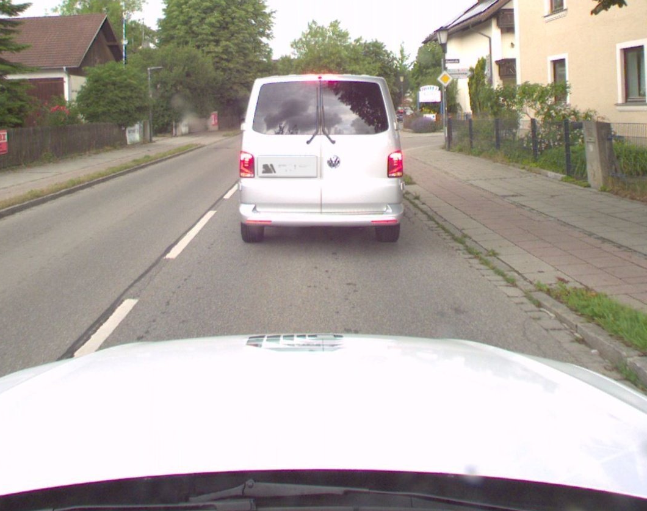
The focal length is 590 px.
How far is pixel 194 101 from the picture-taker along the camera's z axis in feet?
129

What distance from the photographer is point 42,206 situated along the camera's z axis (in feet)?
32.2

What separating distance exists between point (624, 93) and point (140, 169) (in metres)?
12.9

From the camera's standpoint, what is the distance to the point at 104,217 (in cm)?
883

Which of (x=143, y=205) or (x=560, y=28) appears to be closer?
(x=143, y=205)

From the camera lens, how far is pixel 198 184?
1272cm

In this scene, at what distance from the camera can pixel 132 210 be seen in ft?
30.7

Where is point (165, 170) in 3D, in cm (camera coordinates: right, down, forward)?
(-431, -227, 1587)

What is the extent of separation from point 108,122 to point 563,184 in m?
18.6

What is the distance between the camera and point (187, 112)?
120 ft

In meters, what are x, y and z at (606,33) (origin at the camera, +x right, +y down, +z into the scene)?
(7.45, -5.69, 15.10)

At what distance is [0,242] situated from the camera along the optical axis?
7198 millimetres

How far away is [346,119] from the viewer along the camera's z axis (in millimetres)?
6218

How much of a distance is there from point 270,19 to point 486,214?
46094 mm

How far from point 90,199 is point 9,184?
124 inches

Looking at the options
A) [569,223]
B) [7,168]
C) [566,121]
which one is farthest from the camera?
[7,168]

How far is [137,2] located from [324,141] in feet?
155

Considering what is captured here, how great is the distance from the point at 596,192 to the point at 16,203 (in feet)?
31.2

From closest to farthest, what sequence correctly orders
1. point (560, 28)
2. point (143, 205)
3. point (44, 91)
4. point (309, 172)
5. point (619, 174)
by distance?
point (309, 172) < point (143, 205) < point (619, 174) < point (560, 28) < point (44, 91)

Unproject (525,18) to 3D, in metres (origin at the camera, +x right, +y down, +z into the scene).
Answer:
(6.94, -7.92, 19.38)

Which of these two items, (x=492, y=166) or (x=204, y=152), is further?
(x=204, y=152)

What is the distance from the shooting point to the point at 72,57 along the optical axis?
36.7 meters
